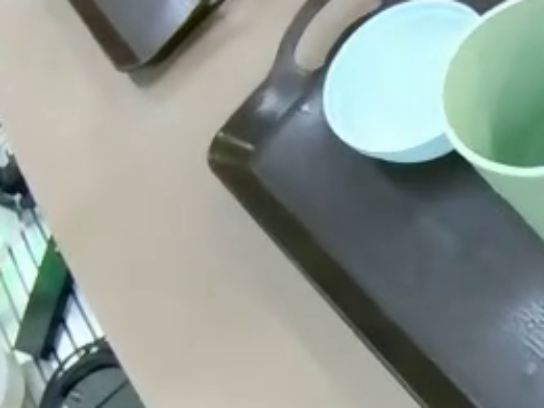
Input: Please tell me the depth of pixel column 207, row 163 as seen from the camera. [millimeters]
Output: About 609 mm.
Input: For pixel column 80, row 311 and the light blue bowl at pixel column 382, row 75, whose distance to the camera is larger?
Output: Pixel column 80, row 311.
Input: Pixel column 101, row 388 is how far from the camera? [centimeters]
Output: About 76.9 cm.
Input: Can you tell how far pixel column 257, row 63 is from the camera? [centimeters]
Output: About 62.7 cm.
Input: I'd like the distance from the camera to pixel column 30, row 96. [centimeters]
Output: About 83.3 cm.
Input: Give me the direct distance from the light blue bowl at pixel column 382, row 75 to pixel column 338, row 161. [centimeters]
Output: About 8.3 cm.
